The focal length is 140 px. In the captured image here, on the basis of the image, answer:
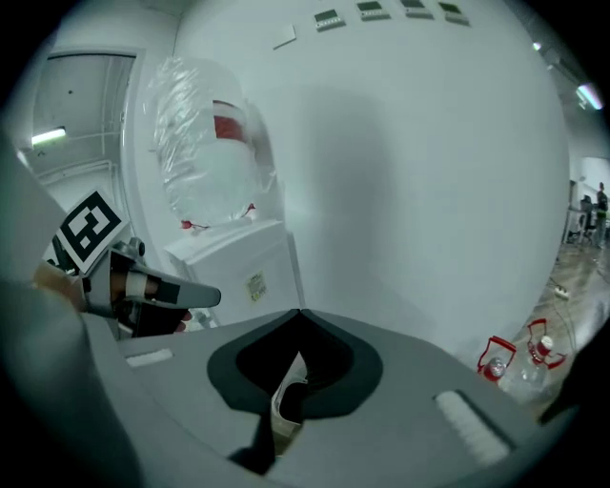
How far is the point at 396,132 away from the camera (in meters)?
0.235

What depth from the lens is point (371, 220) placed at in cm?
33.3

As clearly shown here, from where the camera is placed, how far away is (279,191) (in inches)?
16.01

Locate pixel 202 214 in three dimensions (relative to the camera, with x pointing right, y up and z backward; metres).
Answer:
(-0.228, 0.061, -0.275)

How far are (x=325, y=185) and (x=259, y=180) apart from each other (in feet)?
0.567

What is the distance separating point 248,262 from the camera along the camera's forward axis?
299 millimetres

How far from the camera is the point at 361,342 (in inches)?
2.39

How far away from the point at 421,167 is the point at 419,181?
0.032 metres

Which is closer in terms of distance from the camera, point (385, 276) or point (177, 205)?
point (177, 205)

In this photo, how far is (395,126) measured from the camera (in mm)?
230

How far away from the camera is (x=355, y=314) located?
0.456m

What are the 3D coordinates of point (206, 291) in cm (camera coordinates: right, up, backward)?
(-10.7, -5.2, -13.3)

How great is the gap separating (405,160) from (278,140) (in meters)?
0.325

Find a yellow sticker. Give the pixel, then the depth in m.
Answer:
(255,284), 0.320 m

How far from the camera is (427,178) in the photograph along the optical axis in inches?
9.56

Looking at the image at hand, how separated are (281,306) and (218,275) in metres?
0.230

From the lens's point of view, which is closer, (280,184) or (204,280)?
(204,280)
